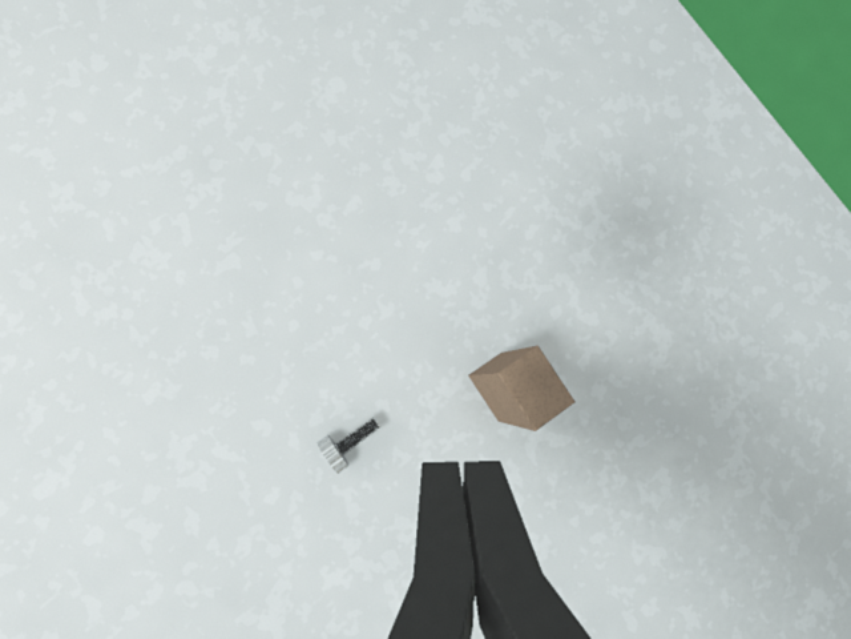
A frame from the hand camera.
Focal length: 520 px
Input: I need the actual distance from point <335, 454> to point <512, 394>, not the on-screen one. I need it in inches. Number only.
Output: 4
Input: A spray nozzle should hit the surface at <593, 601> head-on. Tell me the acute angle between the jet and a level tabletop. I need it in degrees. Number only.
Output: 90
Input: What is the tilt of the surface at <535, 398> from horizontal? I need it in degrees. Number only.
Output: 0
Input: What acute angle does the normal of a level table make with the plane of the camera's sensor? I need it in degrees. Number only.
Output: 79
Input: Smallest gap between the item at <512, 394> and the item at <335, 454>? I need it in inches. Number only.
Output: 2
